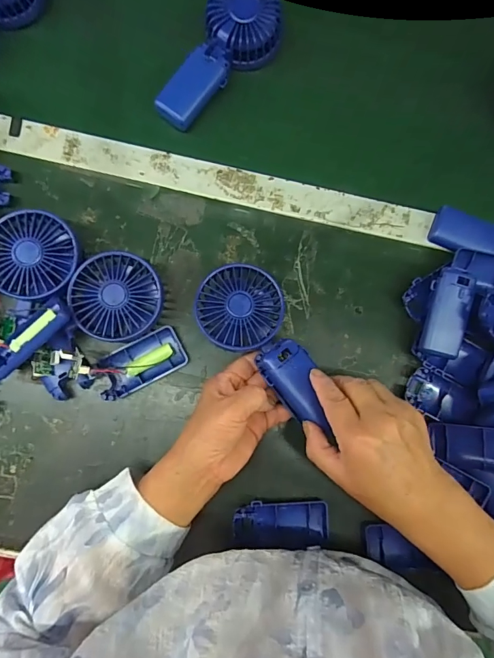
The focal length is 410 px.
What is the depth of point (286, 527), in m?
0.41
